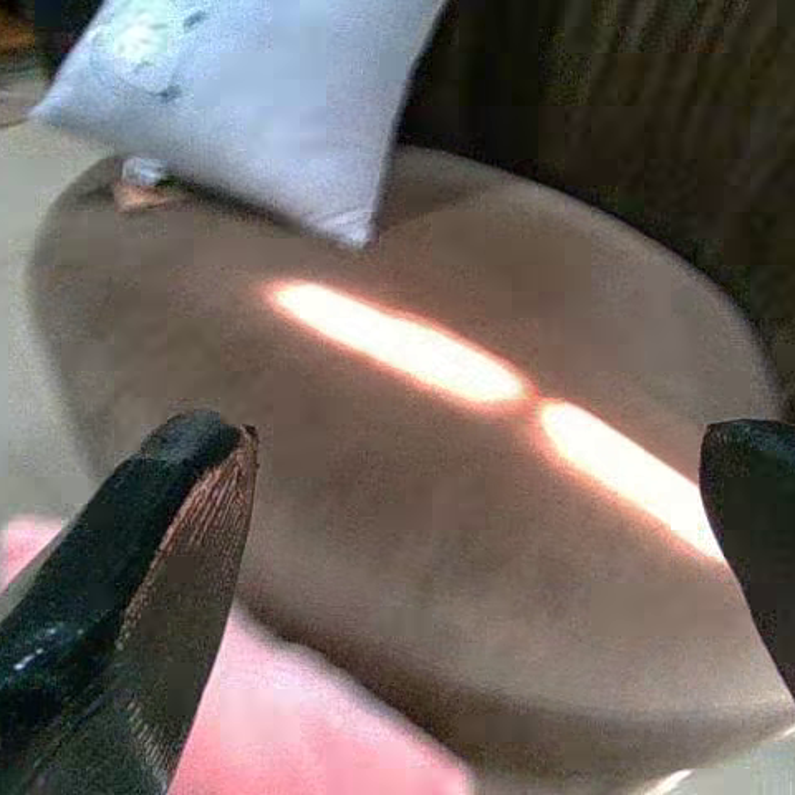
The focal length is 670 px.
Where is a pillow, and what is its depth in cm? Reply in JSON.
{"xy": [264, 100], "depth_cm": 47.8}
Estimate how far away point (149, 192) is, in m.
0.53
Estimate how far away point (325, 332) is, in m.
0.45
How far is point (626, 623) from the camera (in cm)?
35.8
